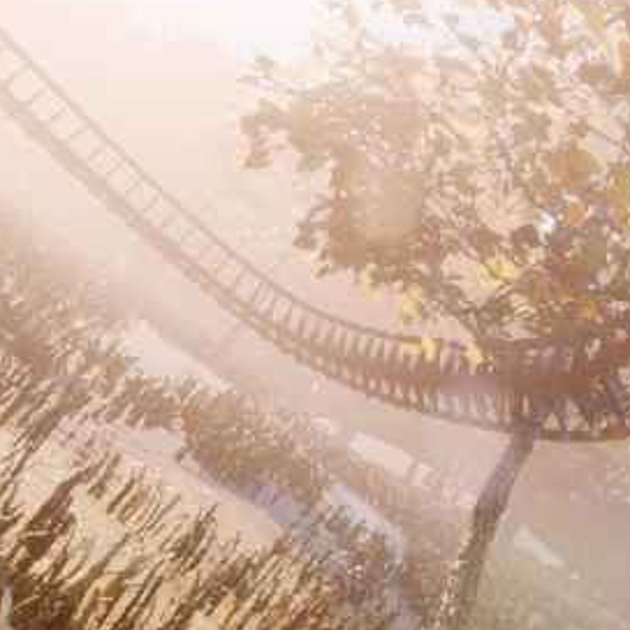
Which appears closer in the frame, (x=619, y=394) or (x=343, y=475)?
(x=619, y=394)

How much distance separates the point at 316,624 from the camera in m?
13.2

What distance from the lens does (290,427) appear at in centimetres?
4318

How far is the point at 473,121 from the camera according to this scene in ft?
49.1

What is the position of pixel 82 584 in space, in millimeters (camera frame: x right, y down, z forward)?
(-2385, 2861, 8390)

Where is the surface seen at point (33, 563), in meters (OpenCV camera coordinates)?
(-3.62, 3.30, 10.58)

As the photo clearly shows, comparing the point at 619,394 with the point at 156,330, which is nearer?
the point at 619,394

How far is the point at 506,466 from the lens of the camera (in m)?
15.6

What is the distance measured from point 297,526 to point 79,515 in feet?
35.2

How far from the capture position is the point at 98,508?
1383cm

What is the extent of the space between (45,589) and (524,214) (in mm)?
11102

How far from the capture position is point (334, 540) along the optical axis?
24.6 meters

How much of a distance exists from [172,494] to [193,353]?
26.9 meters

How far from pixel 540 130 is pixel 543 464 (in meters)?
59.8

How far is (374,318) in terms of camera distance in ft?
200

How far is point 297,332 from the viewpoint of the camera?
28.9 meters

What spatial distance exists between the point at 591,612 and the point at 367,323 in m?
33.9

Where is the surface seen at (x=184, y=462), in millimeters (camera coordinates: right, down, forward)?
(-3253, 3853, 20292)

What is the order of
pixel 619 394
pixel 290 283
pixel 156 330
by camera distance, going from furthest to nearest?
1. pixel 290 283
2. pixel 156 330
3. pixel 619 394

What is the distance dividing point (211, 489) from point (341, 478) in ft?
71.2

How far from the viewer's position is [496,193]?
15173 mm

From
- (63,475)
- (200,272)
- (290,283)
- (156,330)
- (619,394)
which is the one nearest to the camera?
(619,394)

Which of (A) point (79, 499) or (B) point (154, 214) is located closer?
(A) point (79, 499)
